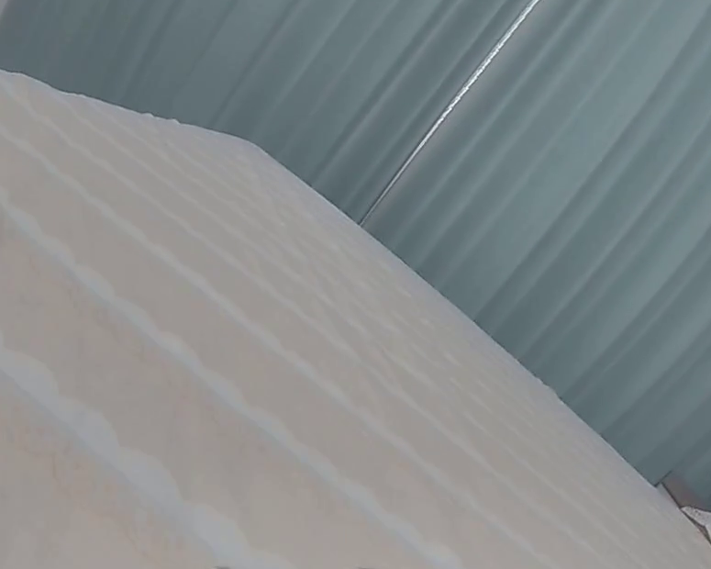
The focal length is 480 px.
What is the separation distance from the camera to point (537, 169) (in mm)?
1300

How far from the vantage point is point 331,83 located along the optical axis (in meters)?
1.34

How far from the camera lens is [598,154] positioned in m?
1.27

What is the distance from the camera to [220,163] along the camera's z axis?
679 mm

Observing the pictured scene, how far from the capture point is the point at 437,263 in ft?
4.54

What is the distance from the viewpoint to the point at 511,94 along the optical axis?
127.8 centimetres

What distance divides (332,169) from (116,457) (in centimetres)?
130.6

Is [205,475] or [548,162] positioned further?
[548,162]

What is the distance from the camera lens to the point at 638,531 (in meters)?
0.57

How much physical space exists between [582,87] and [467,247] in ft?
1.83

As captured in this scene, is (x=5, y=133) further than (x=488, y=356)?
No

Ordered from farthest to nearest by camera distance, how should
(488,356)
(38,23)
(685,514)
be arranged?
(38,23) → (685,514) → (488,356)

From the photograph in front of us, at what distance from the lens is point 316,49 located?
4.371ft

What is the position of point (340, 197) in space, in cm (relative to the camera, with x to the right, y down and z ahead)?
(-4.1, -25.5, 139.5)

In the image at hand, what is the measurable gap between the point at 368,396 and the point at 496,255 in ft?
3.66

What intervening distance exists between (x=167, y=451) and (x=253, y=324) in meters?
0.14

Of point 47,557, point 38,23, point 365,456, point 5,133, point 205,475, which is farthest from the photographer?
point 38,23

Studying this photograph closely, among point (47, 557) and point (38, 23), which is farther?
point (38, 23)

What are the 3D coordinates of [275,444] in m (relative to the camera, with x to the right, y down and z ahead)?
(-0.036, 0.074, 0.210)

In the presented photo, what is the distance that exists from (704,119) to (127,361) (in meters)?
1.59

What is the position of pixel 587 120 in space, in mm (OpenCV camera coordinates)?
(650, -461, 1257)

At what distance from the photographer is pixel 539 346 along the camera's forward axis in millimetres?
1377

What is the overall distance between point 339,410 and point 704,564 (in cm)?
97.5
